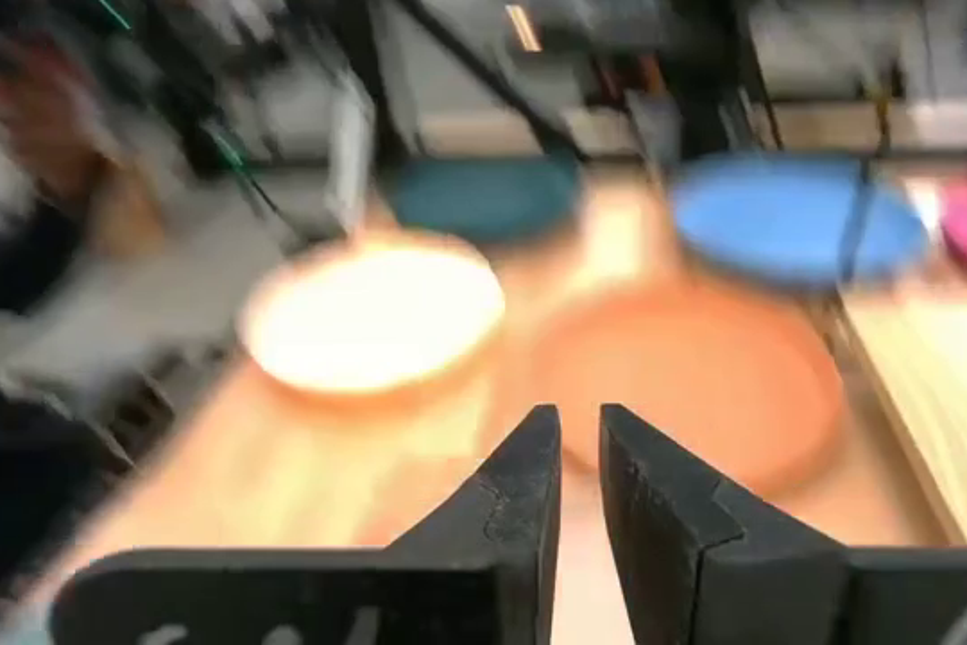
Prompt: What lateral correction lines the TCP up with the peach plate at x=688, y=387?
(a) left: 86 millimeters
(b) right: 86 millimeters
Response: b

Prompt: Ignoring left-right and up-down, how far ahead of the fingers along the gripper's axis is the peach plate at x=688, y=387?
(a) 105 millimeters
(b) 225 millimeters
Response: b

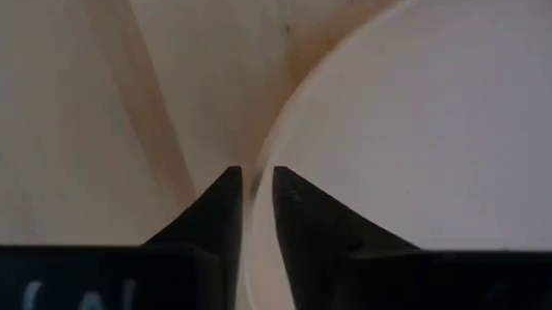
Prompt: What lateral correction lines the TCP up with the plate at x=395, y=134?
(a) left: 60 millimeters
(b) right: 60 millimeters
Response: b

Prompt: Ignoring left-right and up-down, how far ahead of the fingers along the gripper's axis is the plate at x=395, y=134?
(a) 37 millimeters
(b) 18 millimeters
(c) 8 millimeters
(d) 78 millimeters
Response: a

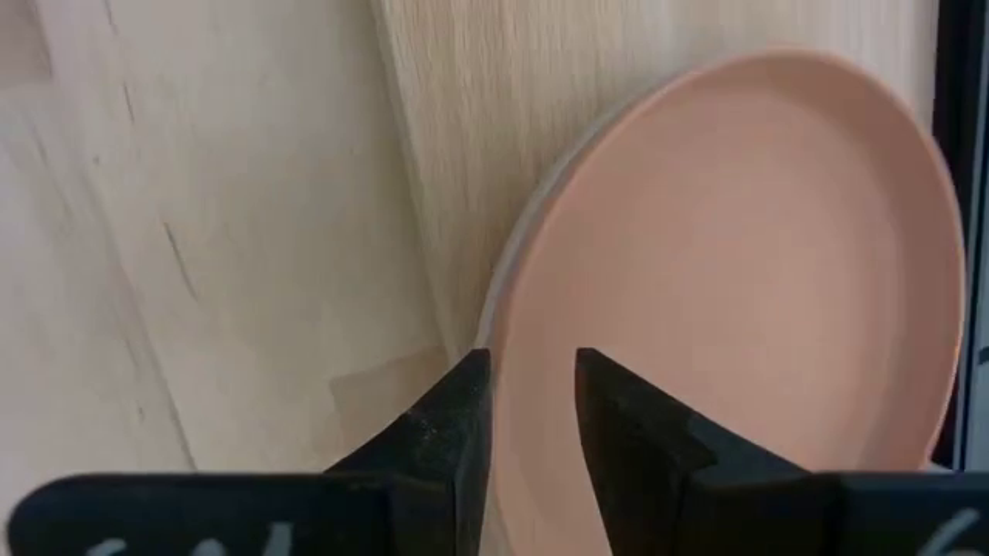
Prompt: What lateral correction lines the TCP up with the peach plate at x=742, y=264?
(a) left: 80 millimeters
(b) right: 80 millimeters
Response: b

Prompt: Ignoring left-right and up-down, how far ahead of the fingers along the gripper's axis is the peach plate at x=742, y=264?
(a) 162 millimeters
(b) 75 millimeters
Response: b

